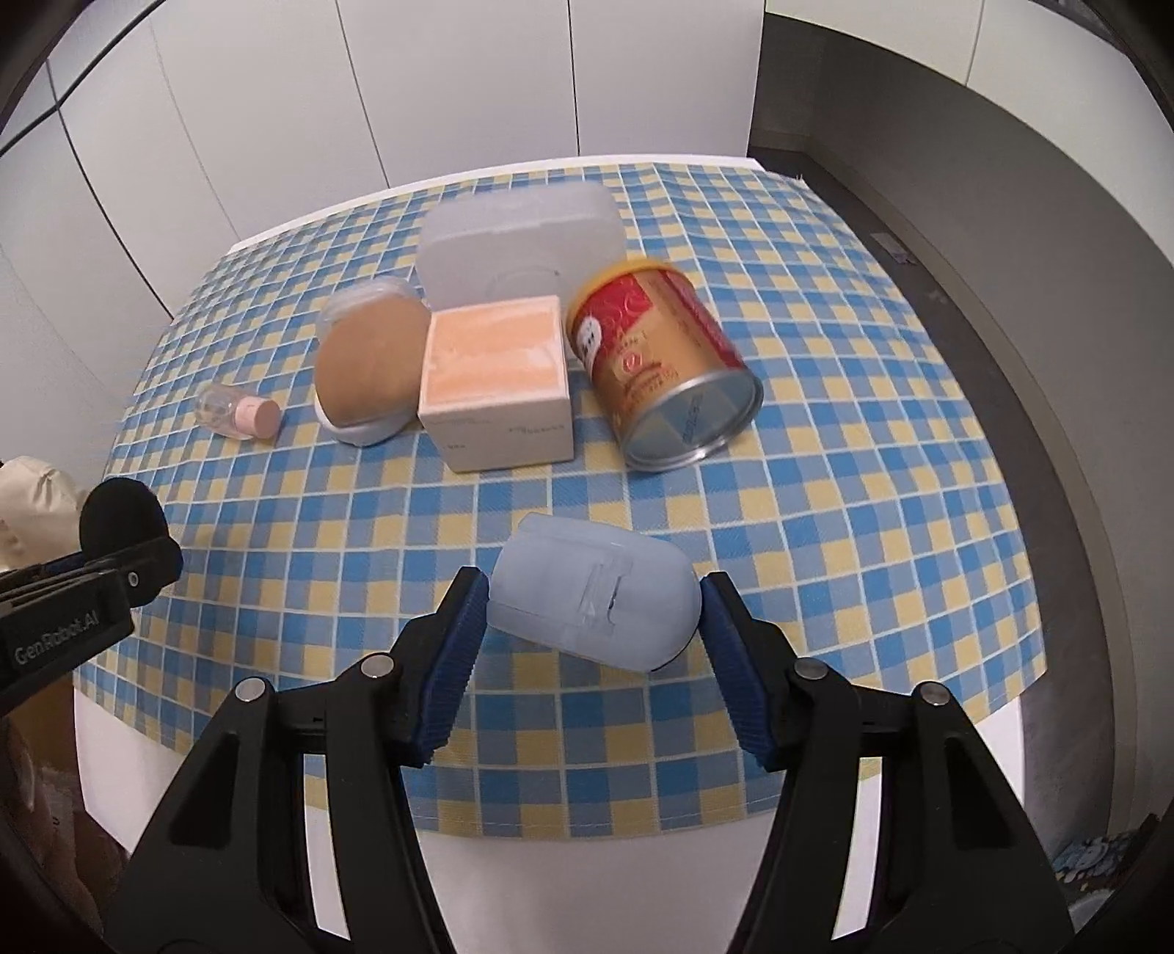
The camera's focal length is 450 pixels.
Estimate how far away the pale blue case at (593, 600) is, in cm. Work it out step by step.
Actual size ≈ 3.8 cm
Endpoints: (578, 657), (614, 526)
Size in the image = √((614 − 578)² + (657 − 526)²) = 136 px
Depth = focal length × actual size ÷ size in the image = 450 × 3.8 ÷ 136 = 12.6 cm
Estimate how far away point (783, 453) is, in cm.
18.0
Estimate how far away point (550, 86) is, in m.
0.726
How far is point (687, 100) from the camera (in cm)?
78.3
